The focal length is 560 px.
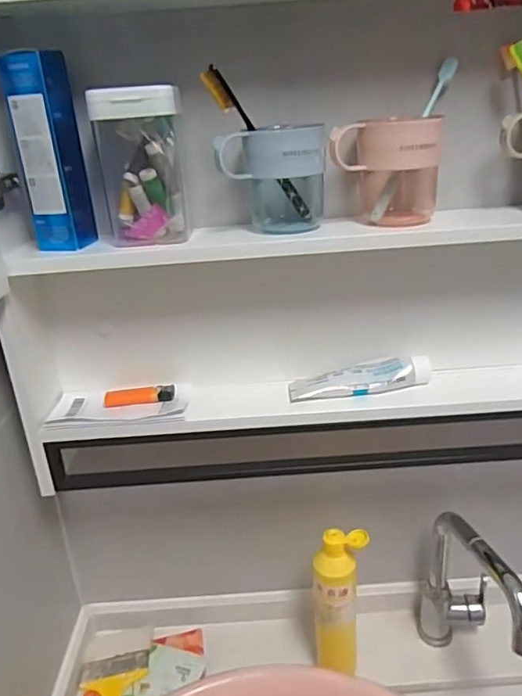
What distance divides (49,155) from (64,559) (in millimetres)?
546

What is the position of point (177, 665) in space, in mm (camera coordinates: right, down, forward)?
(-117, 442, 789)

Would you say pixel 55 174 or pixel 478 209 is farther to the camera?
pixel 478 209

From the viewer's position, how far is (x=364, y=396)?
0.650 m

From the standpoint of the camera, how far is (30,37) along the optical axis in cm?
54.8

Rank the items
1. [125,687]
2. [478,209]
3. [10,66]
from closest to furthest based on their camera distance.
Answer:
[10,66]
[478,209]
[125,687]

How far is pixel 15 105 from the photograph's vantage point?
51.6 centimetres

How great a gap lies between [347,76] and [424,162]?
16.0cm

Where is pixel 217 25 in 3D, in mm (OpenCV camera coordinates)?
(-47, -351, 602)

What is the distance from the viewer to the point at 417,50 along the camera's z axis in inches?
23.13

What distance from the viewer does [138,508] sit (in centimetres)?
81.3

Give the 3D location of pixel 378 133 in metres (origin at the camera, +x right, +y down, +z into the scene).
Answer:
(0.113, -0.207, 0.534)

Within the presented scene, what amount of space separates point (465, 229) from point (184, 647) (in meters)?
0.694

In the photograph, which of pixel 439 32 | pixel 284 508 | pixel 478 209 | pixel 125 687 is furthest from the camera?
pixel 284 508

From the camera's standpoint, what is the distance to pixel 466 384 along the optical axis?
26.19 inches

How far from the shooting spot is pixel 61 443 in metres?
0.646

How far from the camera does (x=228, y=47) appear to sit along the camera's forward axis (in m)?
0.614

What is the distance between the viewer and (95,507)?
793 millimetres

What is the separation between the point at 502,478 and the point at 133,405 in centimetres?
62.8

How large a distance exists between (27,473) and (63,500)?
0.113 m

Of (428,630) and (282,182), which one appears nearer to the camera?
(282,182)

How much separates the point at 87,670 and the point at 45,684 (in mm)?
80

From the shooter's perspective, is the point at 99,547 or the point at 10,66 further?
the point at 99,547
